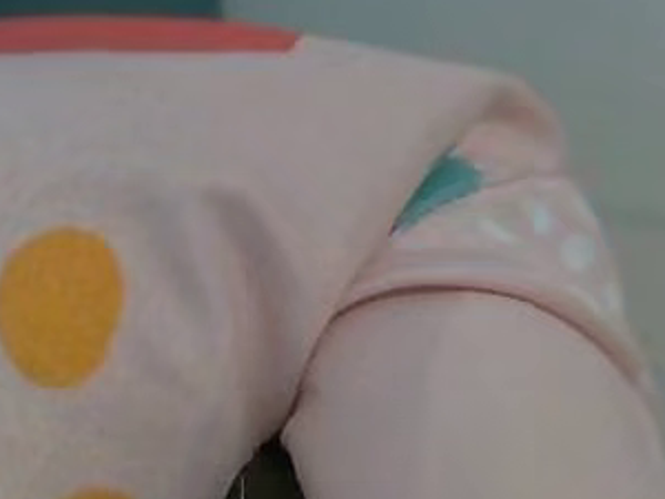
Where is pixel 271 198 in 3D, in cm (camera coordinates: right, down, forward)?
(-0.7, -0.5, 9.6)

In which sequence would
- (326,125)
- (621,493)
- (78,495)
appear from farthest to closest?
1. (326,125)
2. (621,493)
3. (78,495)

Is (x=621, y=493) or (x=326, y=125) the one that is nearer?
(x=621, y=493)

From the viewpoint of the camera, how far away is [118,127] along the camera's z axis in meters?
0.09

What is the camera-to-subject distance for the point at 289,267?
9.4 centimetres

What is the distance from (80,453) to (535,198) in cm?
8.0

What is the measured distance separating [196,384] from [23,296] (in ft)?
0.06

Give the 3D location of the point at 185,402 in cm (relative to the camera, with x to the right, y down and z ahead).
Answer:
(-1.3, 1.4, 7.8)

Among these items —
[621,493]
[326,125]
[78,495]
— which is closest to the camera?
[78,495]

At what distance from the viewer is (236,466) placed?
84 mm

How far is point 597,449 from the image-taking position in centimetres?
9.2

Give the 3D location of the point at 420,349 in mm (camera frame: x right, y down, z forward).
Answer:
(9, 11, 95)

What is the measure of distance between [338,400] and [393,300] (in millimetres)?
15

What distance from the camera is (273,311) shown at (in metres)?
0.09

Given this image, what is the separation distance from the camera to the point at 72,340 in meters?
0.07

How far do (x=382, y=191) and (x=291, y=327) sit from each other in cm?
2.3

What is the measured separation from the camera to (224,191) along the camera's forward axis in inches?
3.62

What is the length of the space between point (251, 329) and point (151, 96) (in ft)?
0.09

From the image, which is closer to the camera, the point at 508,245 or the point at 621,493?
the point at 621,493

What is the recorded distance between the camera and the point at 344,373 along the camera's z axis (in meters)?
0.10

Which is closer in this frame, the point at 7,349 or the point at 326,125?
the point at 7,349

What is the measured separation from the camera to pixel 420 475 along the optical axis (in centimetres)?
8.0
